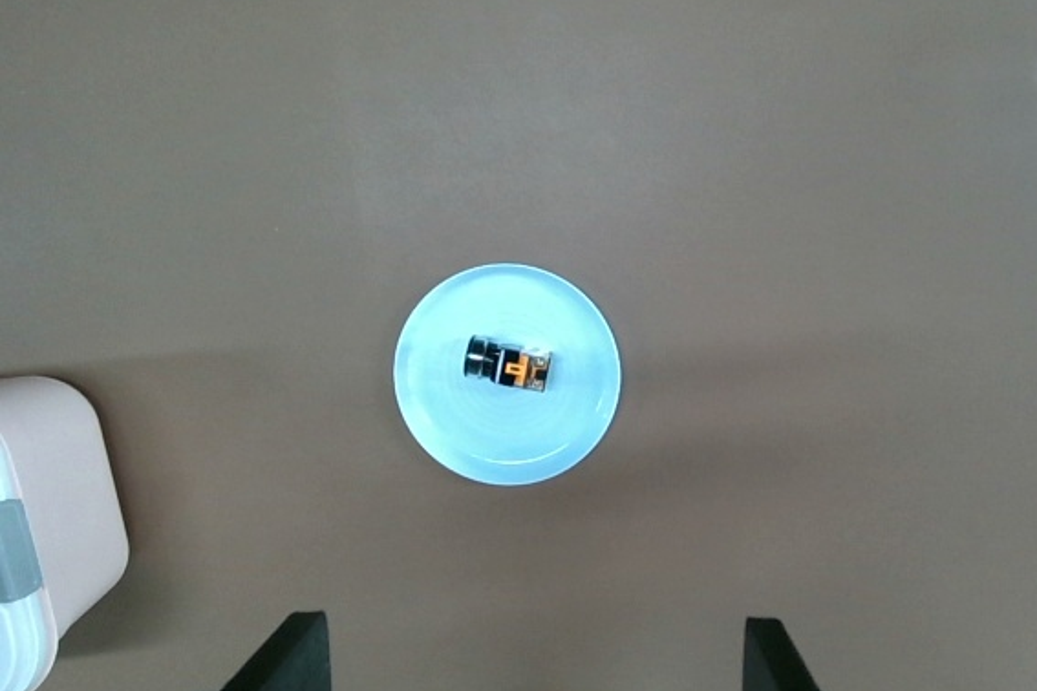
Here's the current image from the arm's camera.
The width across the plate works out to 186 mm.
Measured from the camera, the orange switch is 562 mm away.
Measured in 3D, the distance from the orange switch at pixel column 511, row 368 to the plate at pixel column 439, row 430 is 89 mm.
